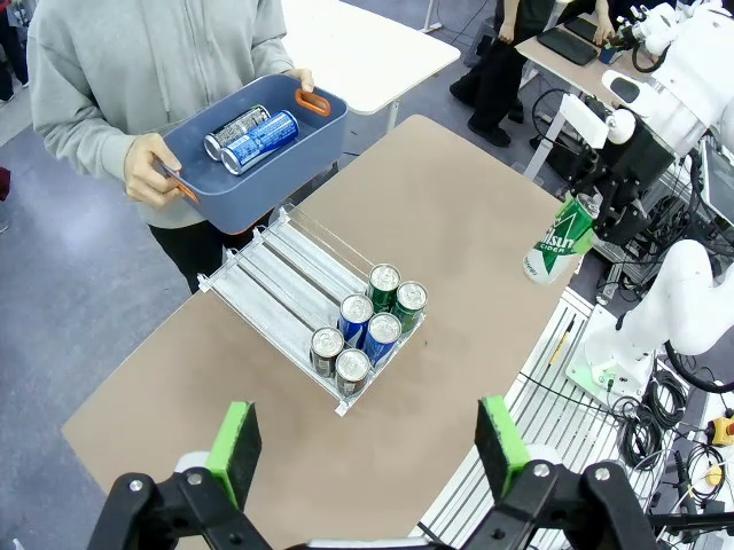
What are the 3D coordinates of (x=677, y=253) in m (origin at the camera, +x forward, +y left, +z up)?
(0.666, -0.618, 0.049)

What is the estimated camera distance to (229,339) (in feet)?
2.427

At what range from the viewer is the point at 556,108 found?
2.856 m

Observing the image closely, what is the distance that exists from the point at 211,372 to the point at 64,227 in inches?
71.01

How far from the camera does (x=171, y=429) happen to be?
0.642 metres

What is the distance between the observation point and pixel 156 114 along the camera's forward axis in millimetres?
601

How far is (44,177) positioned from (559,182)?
10.806 feet

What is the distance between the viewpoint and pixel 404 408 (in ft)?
2.351

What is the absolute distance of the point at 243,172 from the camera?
2.134ft

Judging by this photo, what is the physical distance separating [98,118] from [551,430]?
1.120 meters

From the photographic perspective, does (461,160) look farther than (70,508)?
No

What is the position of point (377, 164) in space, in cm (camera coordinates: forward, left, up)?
(100.1, -2.1, 28.3)

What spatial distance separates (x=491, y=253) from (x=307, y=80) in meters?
0.540

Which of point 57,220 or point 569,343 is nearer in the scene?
point 569,343

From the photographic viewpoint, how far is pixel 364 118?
8.025 ft

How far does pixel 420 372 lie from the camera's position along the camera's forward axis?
2.467ft

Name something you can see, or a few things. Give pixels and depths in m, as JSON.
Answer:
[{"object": "bin", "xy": [315, 138], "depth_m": 0.610}, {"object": "dispenser", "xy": [276, 281], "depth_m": 0.804}, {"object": "held green can", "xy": [559, 241], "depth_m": 0.481}, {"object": "blue can", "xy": [262, 142], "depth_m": 0.641}]

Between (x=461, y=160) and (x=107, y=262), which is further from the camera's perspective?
(x=107, y=262)
